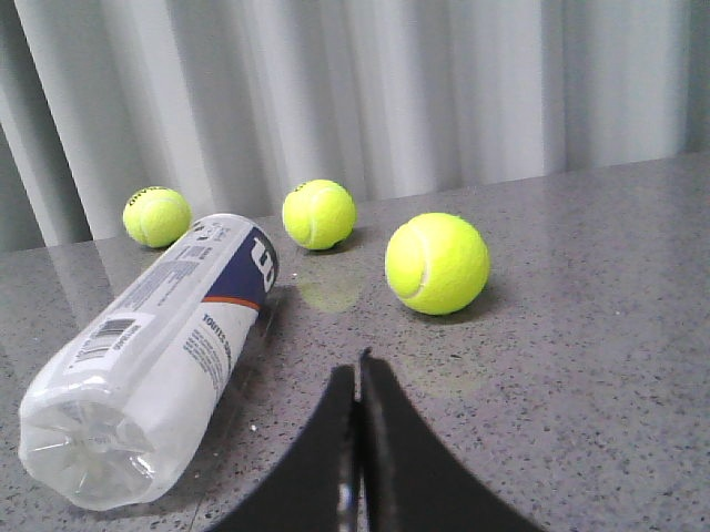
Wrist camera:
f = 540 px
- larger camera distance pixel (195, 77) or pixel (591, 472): Pixel (195, 77)
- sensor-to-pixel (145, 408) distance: 22.5 cm
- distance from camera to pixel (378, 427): 8.6 cm
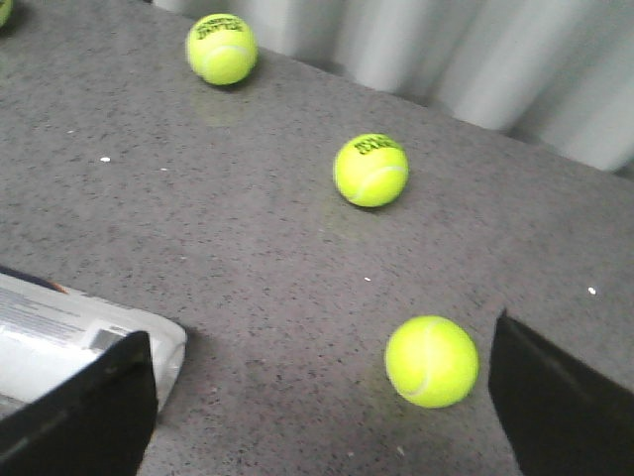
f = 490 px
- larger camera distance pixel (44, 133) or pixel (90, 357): Pixel (44, 133)
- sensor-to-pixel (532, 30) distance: 46.1 cm
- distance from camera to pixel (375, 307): 42.3 cm
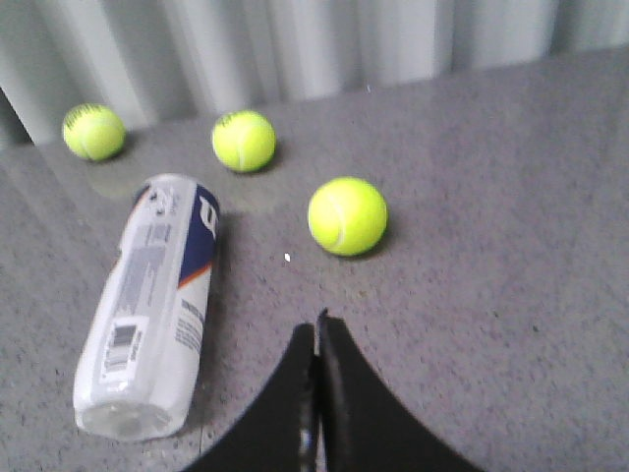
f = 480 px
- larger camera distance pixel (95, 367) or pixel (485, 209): Pixel (485, 209)
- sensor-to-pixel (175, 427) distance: 31.3 cm
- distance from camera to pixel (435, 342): 35.0 cm
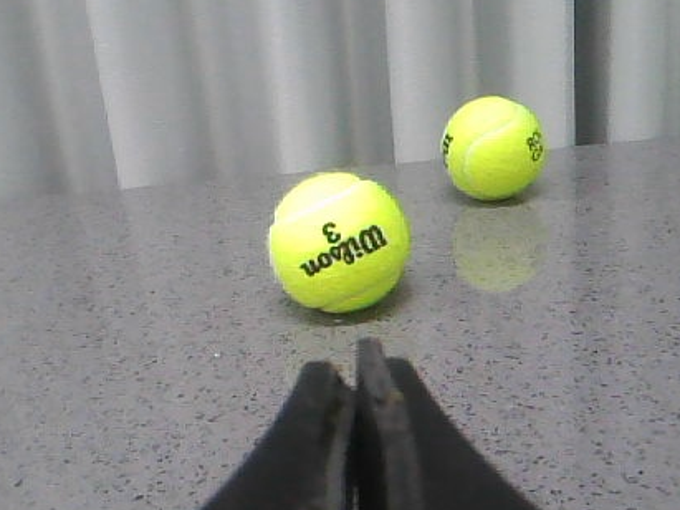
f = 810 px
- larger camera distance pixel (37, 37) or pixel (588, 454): Pixel (37, 37)
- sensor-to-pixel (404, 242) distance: 38.6 cm
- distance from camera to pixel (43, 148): 68.8 cm
